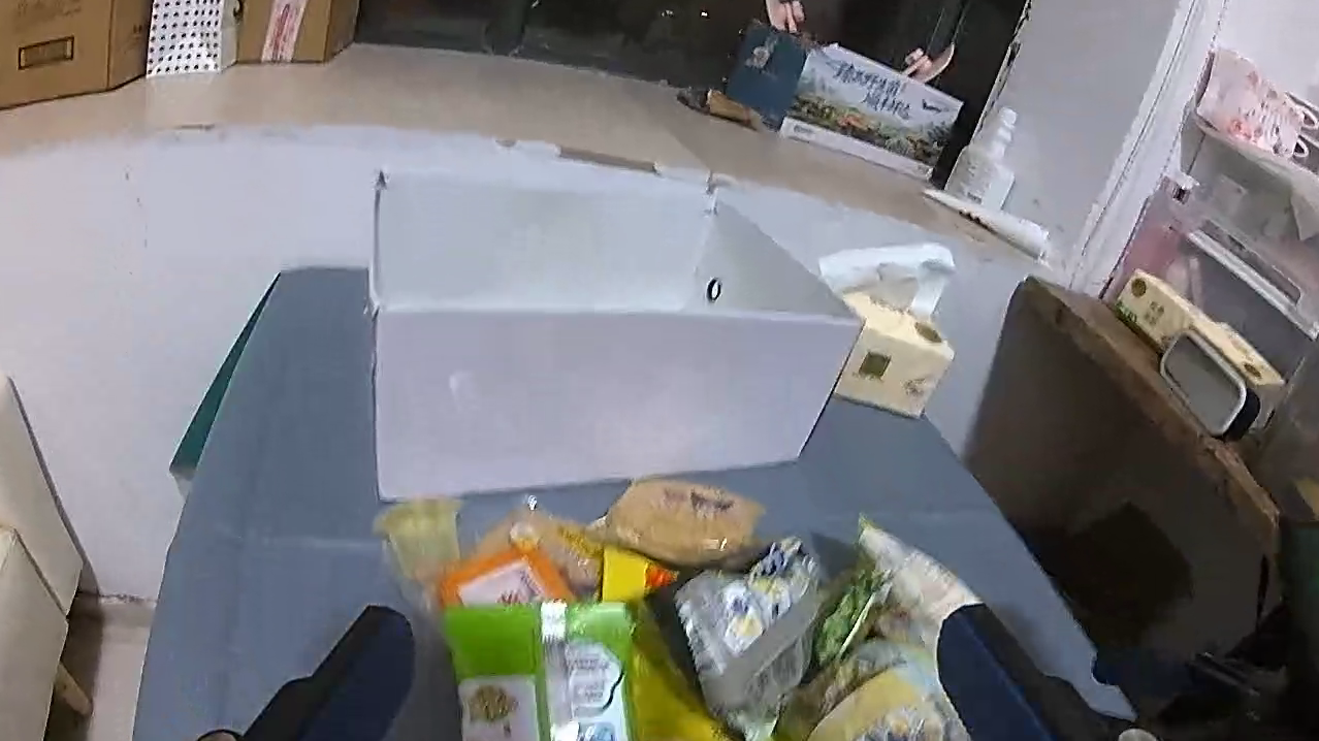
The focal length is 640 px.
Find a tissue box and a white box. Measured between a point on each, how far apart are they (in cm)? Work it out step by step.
Tissue box: at (897, 365), depth ≈ 52.4 cm
White box: at (558, 332), depth ≈ 29.8 cm
Difference in the image plane ≈ 24.4 cm
Depth difference = 52.4 - 29.8 = 22.6 cm
Total distance = sqrt(difference in the image plane^2 + depth difference^2) = sqrt(24.4^2 + 22.6^2) = 33.3 cm
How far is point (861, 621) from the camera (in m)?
0.306
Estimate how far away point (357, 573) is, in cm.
28.0
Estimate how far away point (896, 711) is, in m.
0.226
